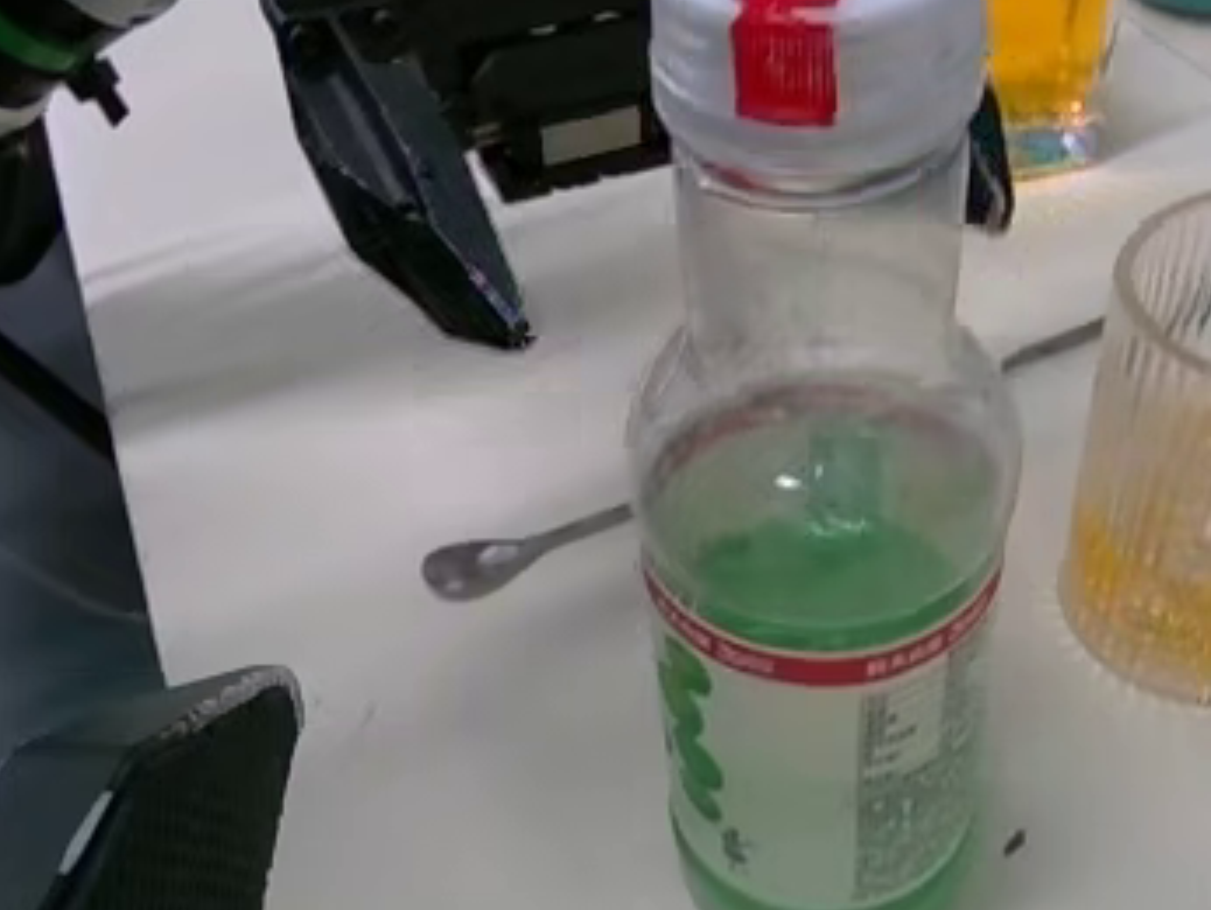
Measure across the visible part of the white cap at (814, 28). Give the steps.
True size ≈ 3.8 cm
Edges: (652, 28), (985, 28)
Size in pixels = 985 - 652 = 333 px
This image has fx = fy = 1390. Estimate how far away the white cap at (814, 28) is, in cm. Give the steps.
Depth = focal length × true size / size in pixels = 1390 × 3.8 / 333 = 15.9 cm
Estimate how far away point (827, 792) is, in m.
0.234
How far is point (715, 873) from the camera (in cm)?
26.6
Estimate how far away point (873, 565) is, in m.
0.203
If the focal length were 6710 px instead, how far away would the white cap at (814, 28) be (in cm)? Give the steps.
Depth = focal length × true size / size in pixels = 6710 × 3.8 / 333 = 76.6 cm
